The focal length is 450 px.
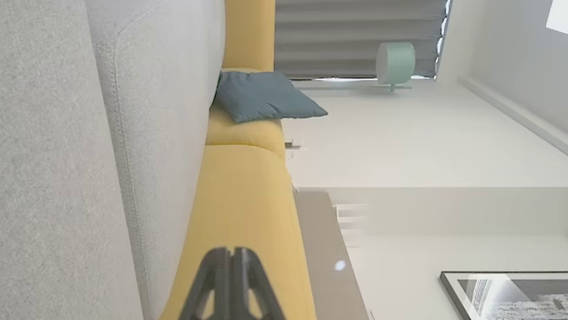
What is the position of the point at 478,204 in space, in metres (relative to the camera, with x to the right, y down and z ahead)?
(0.941, 0.225, 2.286)

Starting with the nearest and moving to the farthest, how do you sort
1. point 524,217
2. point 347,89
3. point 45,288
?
point 45,288 → point 524,217 → point 347,89

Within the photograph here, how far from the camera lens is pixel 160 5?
0.877 meters

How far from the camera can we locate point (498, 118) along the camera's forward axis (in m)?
3.231

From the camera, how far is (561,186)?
2.308 metres

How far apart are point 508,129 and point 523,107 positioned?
37.9cm

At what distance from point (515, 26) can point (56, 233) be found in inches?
151.17

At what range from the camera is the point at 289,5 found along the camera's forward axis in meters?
3.769

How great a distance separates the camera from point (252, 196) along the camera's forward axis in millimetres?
1410

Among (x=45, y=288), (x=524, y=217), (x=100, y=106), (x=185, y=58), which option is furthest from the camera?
(x=524, y=217)

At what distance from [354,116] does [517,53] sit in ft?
4.192

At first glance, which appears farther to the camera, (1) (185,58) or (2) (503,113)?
(2) (503,113)

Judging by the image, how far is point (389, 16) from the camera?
3.881m

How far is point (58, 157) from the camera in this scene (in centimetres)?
28.5

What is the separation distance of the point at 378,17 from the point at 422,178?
1.970 meters

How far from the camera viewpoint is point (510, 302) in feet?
6.107

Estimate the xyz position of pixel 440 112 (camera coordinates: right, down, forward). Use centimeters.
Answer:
(107.2, -31.5, 332.1)

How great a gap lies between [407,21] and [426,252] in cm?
233.2

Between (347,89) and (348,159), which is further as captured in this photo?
(347,89)

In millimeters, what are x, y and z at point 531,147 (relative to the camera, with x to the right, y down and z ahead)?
(1413, -62, 2764)

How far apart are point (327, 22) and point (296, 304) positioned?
3.212 m

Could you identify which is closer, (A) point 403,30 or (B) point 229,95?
(B) point 229,95

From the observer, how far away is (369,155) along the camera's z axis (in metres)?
2.558
